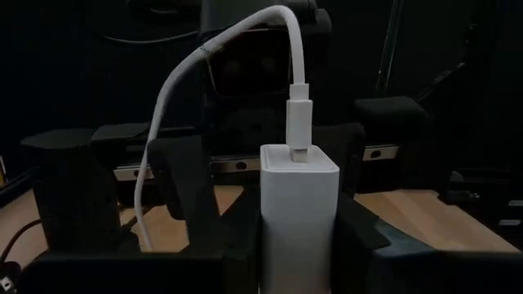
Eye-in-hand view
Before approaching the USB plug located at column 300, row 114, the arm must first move 1 millimeter right and 37 millimeters up.
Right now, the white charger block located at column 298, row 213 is 33 millimeters from the gripper tips.
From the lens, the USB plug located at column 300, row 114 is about 83 millimeters away.
